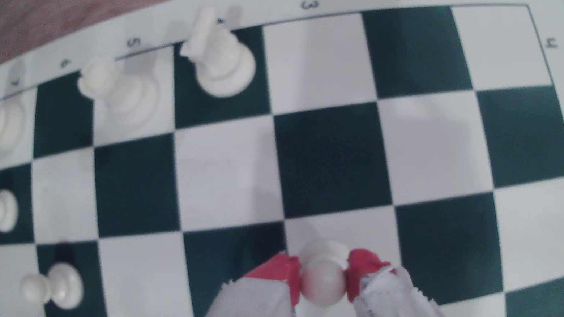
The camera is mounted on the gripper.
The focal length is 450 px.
How far away does the spot at pixel (271,218) sit from the point where this was shot?
Depth: 6.0 inches.

Is the spot at pixel (39,195) farther from the camera than the spot at pixel (562,230)? Answer yes or no.
yes

How far is the spot at pixel (515,205) from me, looking through this camera?
It's roughly 5.6 inches from the lens.

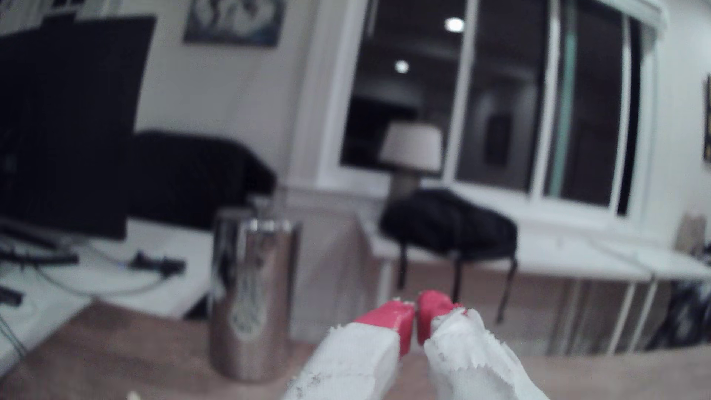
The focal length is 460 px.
How far away does the spot at pixel (40,148) sit from the point where this was shot?
Depth: 10.4 inches.

How far is the spot at pixel (132,64) from me, looking through this camera?
It's roughly 10.5 inches from the lens.

